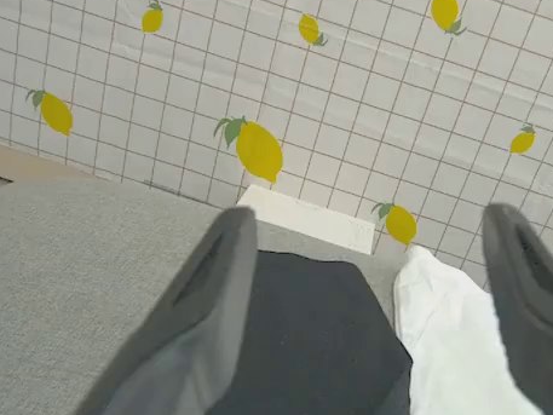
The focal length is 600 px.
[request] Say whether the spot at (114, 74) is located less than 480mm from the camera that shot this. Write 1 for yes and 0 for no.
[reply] 0
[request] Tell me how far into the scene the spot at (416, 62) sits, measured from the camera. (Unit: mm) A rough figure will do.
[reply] 861mm.
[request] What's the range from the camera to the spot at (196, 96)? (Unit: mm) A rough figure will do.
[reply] Close to 961mm.
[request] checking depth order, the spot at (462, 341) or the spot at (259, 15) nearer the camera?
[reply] Looks like the spot at (462, 341).
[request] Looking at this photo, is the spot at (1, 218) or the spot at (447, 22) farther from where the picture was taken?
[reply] That would be the spot at (447, 22).
